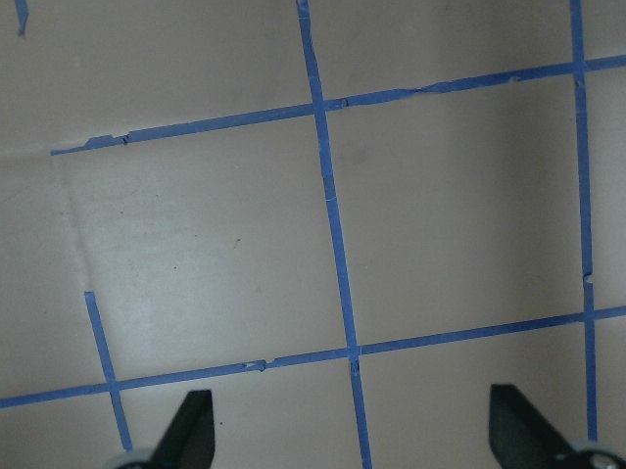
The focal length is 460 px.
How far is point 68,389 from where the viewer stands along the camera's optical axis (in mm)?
466

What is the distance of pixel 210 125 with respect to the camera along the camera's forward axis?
0.42 m

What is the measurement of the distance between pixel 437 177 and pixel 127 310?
0.33 metres

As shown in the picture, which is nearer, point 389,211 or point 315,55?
point 315,55

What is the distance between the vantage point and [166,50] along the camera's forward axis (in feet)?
1.33

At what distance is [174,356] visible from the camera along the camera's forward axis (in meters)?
0.46

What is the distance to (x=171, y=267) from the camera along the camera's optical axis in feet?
1.45

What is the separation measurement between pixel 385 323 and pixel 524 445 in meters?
0.34

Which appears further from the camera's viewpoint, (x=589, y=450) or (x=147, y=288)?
(x=147, y=288)

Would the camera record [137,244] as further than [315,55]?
Yes

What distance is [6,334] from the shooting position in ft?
1.49

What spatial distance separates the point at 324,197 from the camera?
16.98 inches

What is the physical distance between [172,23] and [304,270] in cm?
25.4

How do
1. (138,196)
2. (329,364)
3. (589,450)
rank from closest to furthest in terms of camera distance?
(589,450) < (138,196) < (329,364)

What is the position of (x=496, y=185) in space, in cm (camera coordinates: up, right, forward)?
(4.6, 17.3, 43.0)

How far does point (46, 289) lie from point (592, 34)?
56.4 cm

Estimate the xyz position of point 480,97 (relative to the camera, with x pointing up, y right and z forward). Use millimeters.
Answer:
(125, 153, 415)

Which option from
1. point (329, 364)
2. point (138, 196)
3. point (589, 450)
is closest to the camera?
point (589, 450)

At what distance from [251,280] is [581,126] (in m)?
0.34

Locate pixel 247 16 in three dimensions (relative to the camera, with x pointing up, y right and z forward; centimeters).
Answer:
(19.2, -5.8, 40.1)

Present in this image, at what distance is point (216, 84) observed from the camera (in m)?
0.41

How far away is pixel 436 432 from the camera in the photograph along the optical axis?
479 millimetres

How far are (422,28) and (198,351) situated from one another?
372 mm
